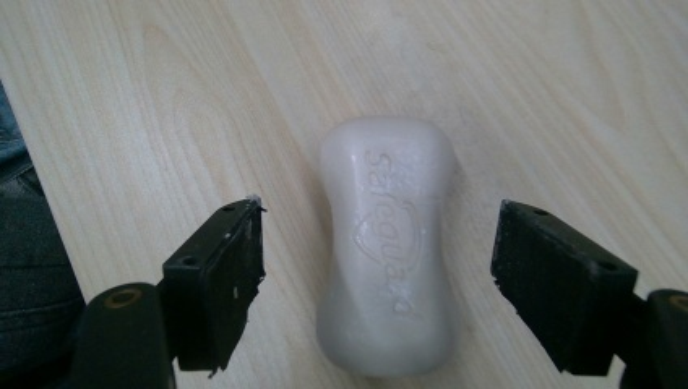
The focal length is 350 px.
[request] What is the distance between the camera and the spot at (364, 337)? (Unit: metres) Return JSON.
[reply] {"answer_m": 0.115}
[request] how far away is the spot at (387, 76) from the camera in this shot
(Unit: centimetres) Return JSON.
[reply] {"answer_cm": 16.2}
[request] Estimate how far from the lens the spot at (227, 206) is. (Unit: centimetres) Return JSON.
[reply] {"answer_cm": 9.3}
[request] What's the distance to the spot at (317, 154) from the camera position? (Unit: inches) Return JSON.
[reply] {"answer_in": 6.1}
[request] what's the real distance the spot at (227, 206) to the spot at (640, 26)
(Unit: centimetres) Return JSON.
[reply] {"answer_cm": 20.6}
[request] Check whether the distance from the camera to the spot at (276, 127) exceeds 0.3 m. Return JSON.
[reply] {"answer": false}
